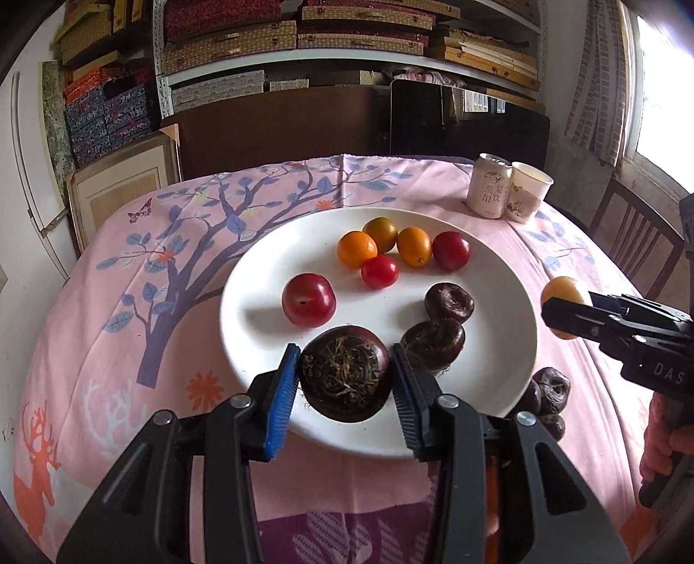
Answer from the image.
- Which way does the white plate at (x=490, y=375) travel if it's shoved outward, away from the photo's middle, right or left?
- Right
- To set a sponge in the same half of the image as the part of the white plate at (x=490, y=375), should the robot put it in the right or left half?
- Right
